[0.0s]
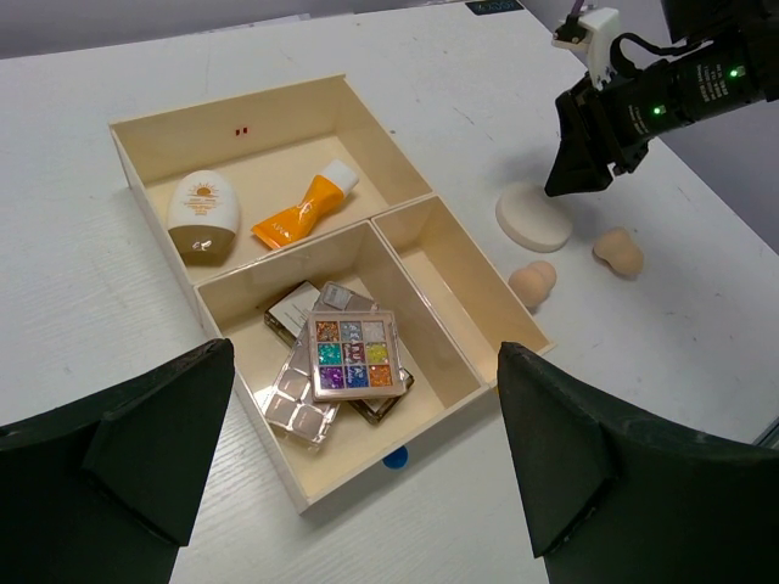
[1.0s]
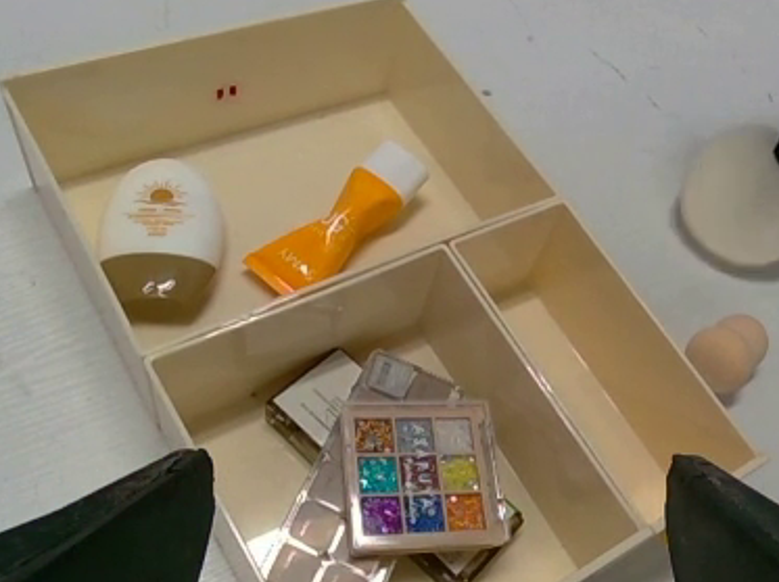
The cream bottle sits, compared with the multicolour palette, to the left in the photo.
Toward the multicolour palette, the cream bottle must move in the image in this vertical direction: down.
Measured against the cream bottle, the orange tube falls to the right in the image.
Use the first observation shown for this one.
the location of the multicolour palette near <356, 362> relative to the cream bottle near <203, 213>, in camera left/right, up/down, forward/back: 5.2 inches to the right, 4.8 inches down and 1.5 inches back
